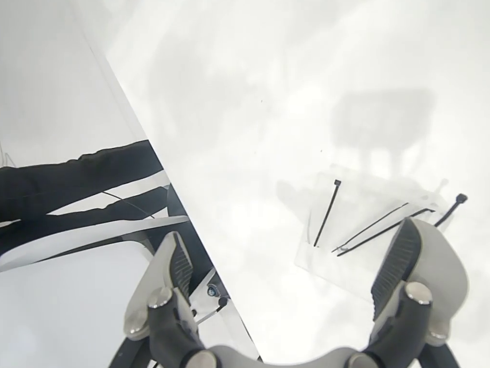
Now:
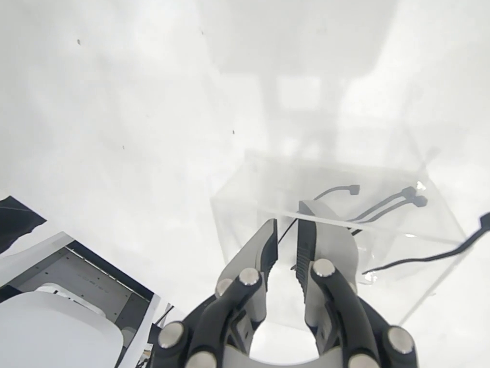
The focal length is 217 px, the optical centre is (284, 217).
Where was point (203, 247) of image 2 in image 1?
[272, 228]
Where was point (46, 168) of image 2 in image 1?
[202, 159]
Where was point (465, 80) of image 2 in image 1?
[451, 137]
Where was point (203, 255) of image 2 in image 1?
[269, 235]
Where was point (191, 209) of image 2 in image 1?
[276, 196]
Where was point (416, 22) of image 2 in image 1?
[425, 110]
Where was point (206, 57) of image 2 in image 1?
[320, 114]
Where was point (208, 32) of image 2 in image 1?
[325, 104]
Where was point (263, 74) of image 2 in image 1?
[347, 124]
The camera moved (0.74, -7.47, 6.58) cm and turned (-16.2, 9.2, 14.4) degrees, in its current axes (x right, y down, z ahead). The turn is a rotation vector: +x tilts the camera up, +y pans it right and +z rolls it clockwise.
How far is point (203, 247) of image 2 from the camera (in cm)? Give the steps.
Match in image 1: (272, 228)
Lens distortion: small
Corrected for the turn = (272, 228) rotated by (16.2, -9.2, -14.4) degrees = (231, 173)
Parallax in y = 173 − 247 = -74 px
Pixels from centre = 173 − 217 = -44 px
Depth = (focal length × move down − pixels from centre × move ahead) / parallax = (217 × (-7.47) − (-44) × 6.58) / (-74) = (-1620.99 − (-289.52)) / (-74) = -1331.47 / (-74) = 18.0 cm
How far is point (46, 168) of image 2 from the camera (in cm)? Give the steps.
Match in image 1: (202, 159)
Lens distortion: small
Corrected for the turn = (202, 159) rotated by (16.2, -9.2, -14.4) degrees = (123, 111)
Parallax in x = 123 − 46 = 77 px
Pixels from centre = 123 − 284 = -161 px
Depth = (focal length × move right − pixels from centre × move ahead) / parallax = (217 × 0.74 − (-161) × 6.58) / 77 = (160.58 − (-1059.38)) / 77 = 1219.96 / 77 = 15.8 cm
